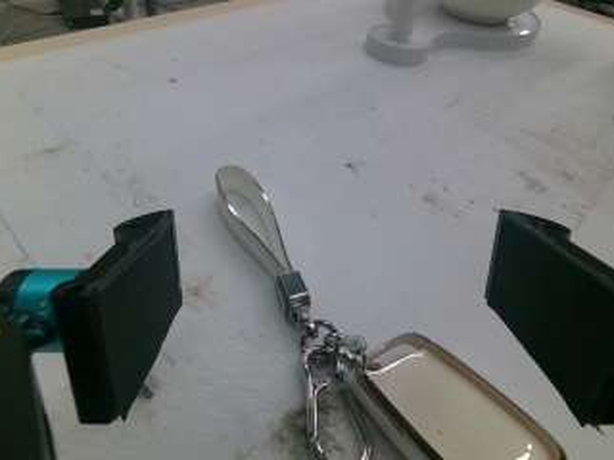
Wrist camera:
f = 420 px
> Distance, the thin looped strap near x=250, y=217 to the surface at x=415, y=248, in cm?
I get 8.6 cm.
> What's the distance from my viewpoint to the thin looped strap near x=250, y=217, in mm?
The thin looped strap near x=250, y=217 sits about 211 mm away.
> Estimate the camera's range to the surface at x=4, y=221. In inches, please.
Estimated at 7.8 in.
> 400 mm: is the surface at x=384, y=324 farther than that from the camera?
No
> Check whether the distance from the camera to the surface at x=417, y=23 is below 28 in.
Yes
